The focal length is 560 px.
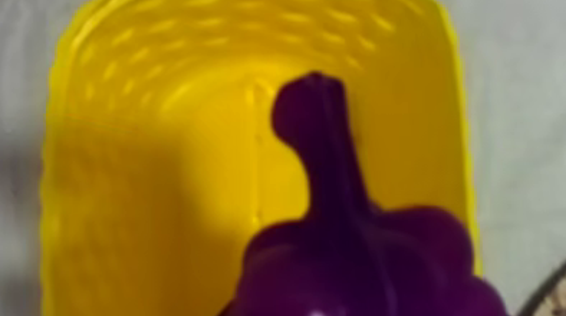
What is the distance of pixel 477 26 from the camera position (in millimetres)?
369

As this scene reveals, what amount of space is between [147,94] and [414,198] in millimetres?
172

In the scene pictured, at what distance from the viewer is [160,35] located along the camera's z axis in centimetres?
30.4

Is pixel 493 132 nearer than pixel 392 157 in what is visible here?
No

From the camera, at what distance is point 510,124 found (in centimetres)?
35.4

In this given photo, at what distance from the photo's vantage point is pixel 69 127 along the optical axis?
0.25 metres

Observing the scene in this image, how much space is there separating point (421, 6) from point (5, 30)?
301 mm

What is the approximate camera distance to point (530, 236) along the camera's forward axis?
337mm

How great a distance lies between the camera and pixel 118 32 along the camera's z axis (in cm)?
27.9

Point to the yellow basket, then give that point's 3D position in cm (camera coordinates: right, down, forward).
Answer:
(150, 174), at (-8.2, 0.9, 33.8)

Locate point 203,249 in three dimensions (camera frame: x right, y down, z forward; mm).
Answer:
(-49, 55, 335)

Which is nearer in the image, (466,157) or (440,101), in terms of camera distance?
(466,157)

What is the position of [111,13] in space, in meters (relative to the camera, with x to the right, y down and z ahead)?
(-0.087, -0.073, 0.264)

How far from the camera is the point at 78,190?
0.838ft

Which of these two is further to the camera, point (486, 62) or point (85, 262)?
point (486, 62)

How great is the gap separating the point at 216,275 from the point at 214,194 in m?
0.05

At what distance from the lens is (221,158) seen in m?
0.35

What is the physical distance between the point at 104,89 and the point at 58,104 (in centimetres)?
5.0
